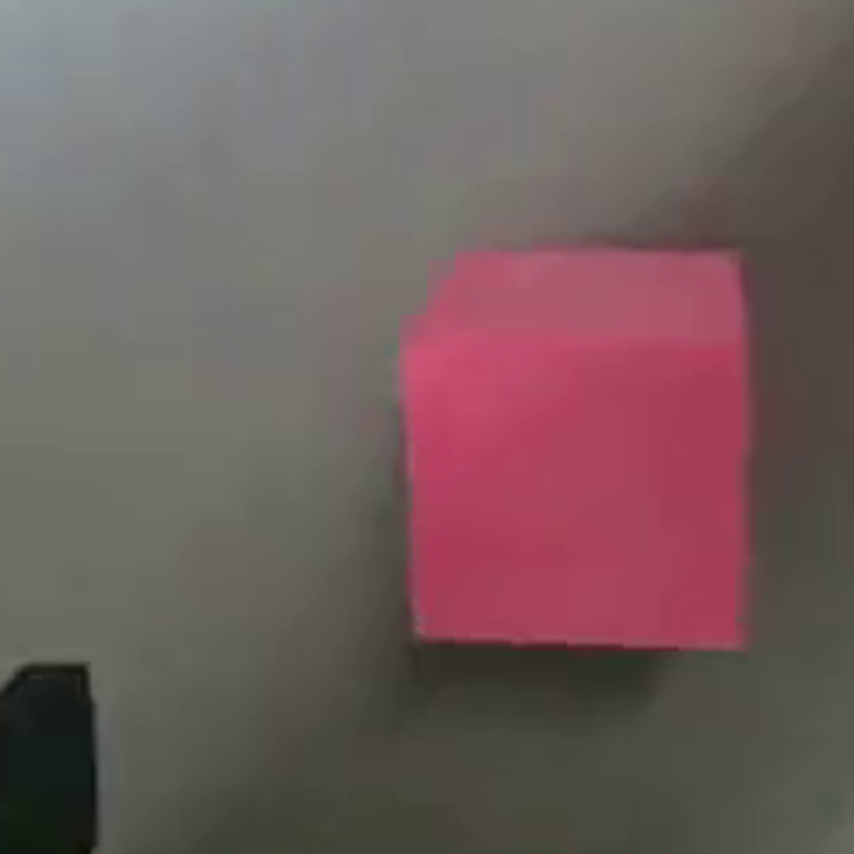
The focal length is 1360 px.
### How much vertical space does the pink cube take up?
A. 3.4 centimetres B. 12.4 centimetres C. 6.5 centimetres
C

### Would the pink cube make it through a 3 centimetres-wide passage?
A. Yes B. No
B

